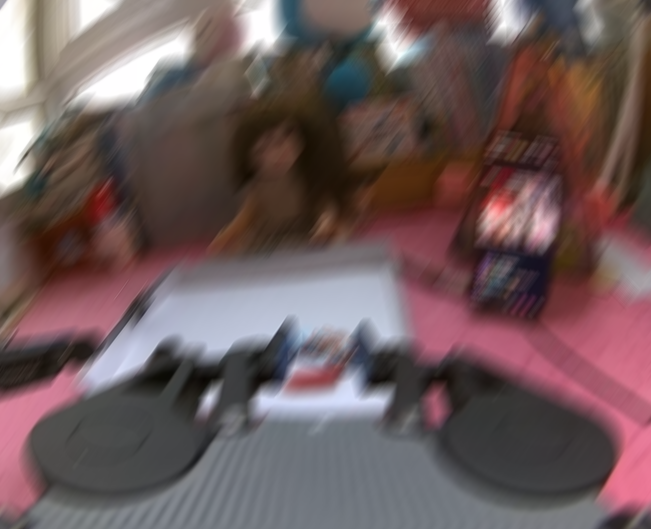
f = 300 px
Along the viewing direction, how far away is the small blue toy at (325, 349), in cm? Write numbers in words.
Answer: fifteen centimetres
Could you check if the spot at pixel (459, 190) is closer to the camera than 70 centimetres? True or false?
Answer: true
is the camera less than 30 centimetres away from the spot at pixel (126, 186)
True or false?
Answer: false
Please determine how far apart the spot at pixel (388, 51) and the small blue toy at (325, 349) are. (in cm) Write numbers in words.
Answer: fifty-four centimetres
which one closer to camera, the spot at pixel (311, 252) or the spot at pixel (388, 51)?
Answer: the spot at pixel (311, 252)
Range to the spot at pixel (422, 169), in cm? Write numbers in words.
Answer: forty-six centimetres
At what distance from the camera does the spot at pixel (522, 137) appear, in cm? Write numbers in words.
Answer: twenty-two centimetres
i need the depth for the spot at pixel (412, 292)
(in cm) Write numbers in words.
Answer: thirty-one centimetres
